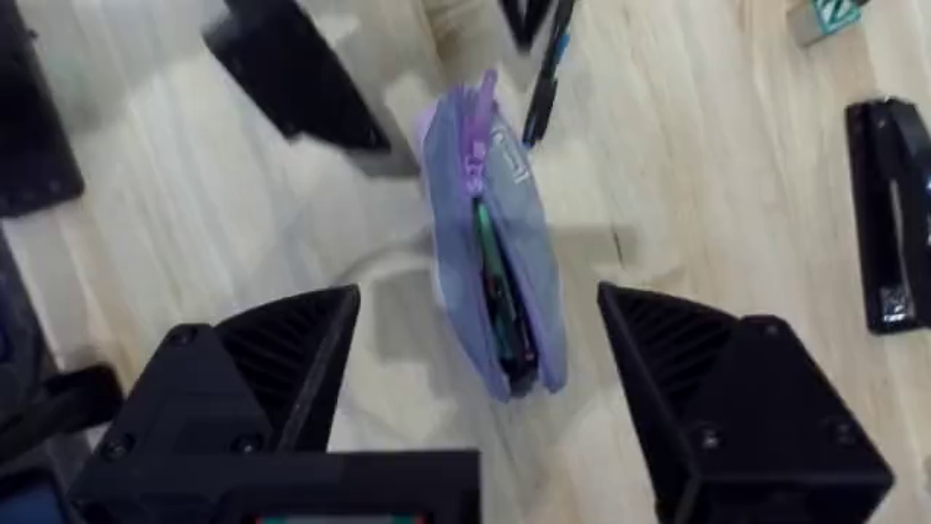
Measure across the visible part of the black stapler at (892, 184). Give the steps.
Actual size ≈ 17.6 cm
Endpoints: (885, 100), (906, 329)
Size in the image = √((906 − 885)² + (329 − 100)²) = 230 px
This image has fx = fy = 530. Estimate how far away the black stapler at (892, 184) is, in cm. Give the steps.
Distance from the camera = focal length × actual size ÷ size in the image = 530 × 17.6 ÷ 230 = 40.6 cm
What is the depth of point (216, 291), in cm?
41.6
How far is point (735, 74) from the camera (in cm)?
40.9
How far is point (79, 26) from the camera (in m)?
0.397
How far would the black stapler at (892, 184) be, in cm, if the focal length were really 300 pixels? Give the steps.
Distance from the camera = focal length × actual size ÷ size in the image = 300 × 17.6 ÷ 230 = 23.0 cm
